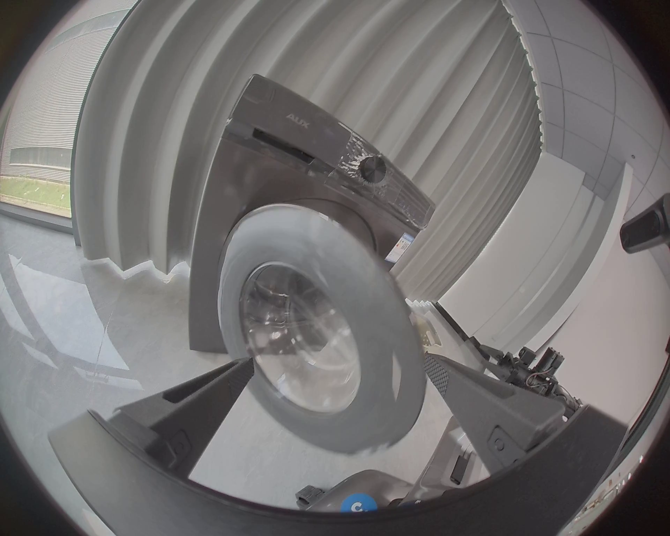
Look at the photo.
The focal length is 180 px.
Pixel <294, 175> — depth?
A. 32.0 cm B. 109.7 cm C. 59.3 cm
A
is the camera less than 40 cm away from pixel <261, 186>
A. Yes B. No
A
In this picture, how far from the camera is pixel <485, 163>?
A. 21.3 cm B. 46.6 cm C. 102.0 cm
C
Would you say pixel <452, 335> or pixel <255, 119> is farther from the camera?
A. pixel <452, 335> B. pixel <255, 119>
A
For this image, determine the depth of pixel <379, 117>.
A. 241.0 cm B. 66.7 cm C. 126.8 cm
B
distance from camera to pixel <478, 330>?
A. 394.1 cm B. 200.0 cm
B
